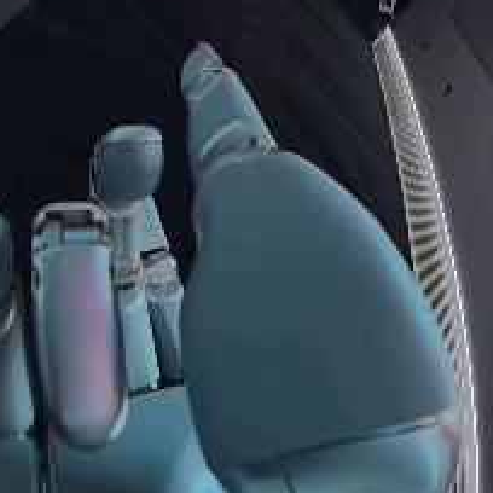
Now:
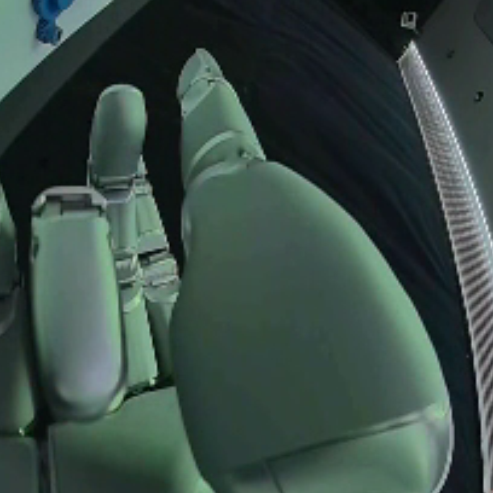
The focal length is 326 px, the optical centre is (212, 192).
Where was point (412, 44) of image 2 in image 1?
[388, 29]
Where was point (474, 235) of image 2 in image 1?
[431, 224]
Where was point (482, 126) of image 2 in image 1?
[448, 119]
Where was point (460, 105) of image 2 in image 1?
[429, 95]
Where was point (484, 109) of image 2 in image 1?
[452, 103]
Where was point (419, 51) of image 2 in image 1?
[394, 37]
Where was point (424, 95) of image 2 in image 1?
[394, 80]
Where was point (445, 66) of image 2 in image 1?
[419, 56]
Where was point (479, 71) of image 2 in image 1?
[451, 66]
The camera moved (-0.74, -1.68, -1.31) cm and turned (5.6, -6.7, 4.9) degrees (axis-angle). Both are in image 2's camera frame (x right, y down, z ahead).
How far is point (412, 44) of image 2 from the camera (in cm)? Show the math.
Same point in image 1: (388, 29)
Lens distortion: too large to triangulate
Depth: about 267.8 cm
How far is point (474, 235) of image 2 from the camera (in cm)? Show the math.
Same point in image 1: (431, 224)
Lens distortion: too large to triangulate
Depth: about 141.1 cm
